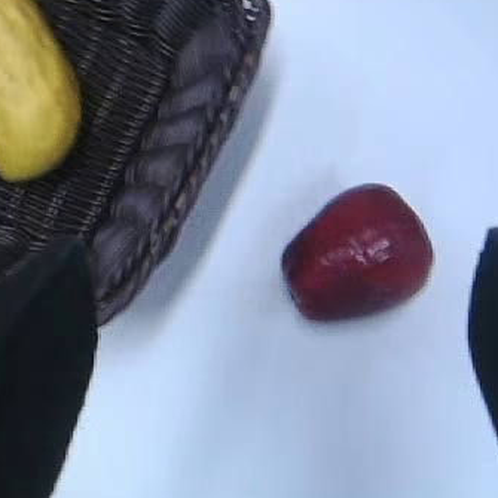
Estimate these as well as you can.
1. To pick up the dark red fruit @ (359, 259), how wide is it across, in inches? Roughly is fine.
3
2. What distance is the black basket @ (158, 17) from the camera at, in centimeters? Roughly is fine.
41
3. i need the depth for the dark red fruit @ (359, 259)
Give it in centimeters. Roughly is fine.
38
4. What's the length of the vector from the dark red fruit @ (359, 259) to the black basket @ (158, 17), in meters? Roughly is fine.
0.17
